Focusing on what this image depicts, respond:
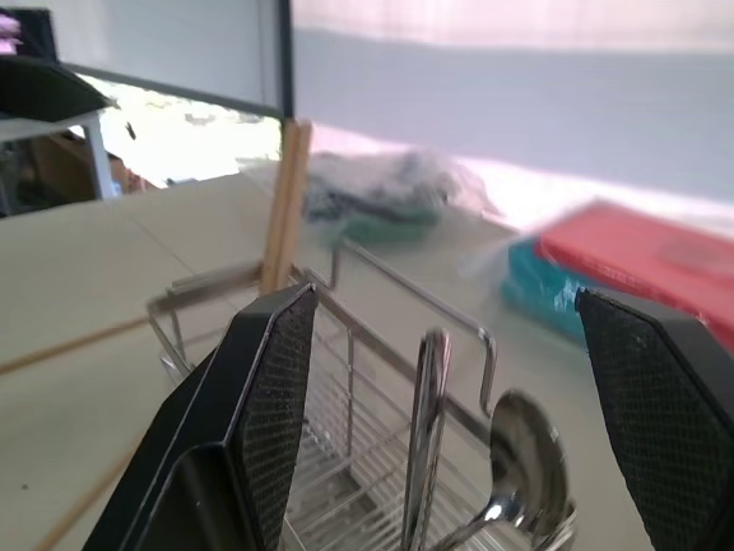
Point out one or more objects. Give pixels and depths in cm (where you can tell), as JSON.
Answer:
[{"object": "wire basket", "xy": [352, 472]}, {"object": "metal spoon", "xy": [525, 464], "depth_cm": 16.5}]

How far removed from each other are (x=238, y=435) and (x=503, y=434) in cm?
12.8

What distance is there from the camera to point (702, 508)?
0.063 metres

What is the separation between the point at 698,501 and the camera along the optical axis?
2.49 inches

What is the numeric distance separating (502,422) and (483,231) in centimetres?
53.5

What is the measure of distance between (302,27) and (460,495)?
3.232 ft

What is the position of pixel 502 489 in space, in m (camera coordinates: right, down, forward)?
(0.046, 0.073, 0.172)

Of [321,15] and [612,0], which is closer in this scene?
[612,0]

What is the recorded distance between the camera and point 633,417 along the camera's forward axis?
3.11 inches

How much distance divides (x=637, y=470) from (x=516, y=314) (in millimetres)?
447

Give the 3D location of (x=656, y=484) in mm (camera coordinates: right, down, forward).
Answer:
(42, 30, 73)

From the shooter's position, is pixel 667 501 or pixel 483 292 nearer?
pixel 667 501

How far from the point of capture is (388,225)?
62.2 centimetres

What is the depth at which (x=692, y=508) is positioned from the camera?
65 millimetres

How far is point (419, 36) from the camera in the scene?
850 millimetres

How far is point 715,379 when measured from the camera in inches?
2.53

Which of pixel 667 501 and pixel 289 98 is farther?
pixel 289 98

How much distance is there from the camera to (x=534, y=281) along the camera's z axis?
1.581 feet
